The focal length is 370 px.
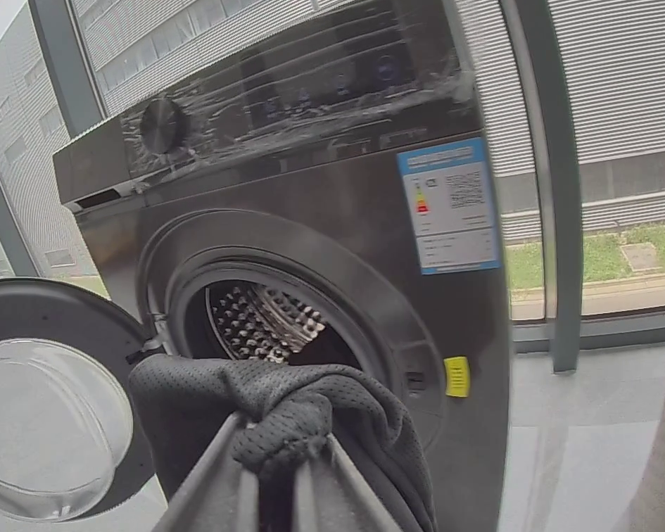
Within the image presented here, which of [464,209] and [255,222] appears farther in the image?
[255,222]

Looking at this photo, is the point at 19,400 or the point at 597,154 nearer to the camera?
the point at 19,400

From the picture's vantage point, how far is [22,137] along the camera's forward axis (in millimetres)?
1475

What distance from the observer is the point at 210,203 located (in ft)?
1.233

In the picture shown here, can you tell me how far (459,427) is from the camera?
405 millimetres

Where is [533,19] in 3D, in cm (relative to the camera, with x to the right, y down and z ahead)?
(40.6, -45.1, 57.4)

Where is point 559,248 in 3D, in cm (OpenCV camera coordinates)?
(50.4, -2.8, 76.4)

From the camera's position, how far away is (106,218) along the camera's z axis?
0.459 m

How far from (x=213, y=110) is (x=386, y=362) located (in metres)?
0.322

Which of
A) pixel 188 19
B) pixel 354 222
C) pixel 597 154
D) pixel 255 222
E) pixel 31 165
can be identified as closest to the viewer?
pixel 354 222

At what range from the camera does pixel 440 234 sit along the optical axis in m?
0.308

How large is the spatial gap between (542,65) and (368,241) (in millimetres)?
593

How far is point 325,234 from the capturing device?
1.137ft

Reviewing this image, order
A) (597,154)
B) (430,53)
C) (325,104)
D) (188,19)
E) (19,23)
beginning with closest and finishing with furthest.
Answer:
(430,53)
(325,104)
(597,154)
(188,19)
(19,23)

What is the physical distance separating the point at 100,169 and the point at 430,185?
0.407 metres

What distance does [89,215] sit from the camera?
0.473 meters

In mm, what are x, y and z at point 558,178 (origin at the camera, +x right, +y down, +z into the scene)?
(476, -167, 702)

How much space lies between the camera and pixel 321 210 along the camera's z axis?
33.5 centimetres

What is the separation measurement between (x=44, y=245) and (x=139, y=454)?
2.033m

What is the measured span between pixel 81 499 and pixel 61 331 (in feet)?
0.886

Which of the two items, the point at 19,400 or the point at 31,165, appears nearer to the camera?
the point at 19,400

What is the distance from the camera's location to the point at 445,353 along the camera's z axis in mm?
365

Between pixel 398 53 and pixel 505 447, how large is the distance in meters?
0.425
